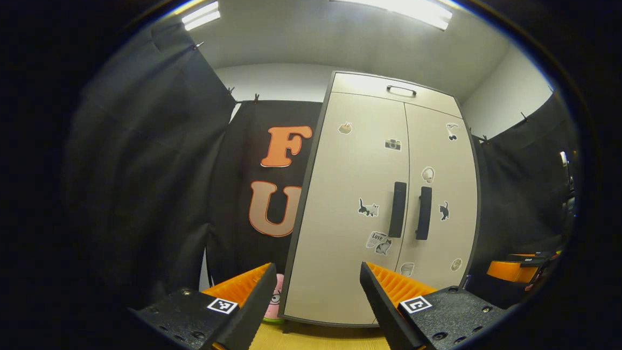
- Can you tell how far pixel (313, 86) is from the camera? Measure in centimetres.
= 145.3
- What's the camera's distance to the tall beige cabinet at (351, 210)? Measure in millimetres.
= 385
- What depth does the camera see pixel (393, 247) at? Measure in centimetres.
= 34.0
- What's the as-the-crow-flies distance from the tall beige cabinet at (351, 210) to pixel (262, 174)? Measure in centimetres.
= 66.9
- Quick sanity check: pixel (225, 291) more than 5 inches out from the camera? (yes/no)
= no
